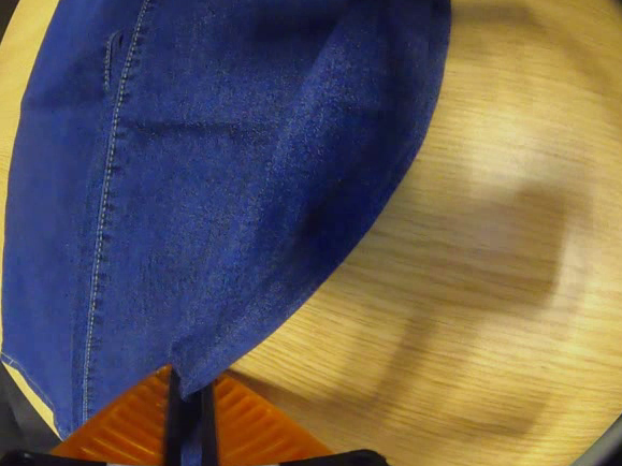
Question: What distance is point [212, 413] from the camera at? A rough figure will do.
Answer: Roughly 9 centimetres.

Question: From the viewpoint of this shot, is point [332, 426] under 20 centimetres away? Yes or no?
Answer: Yes.

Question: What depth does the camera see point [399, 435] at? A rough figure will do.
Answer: The camera is 10 centimetres from point [399, 435].

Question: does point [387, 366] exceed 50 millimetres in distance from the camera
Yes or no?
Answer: Yes.

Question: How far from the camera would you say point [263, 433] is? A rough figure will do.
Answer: The depth is 8 centimetres.

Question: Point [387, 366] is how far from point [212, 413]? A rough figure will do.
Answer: It comes to 6 centimetres.

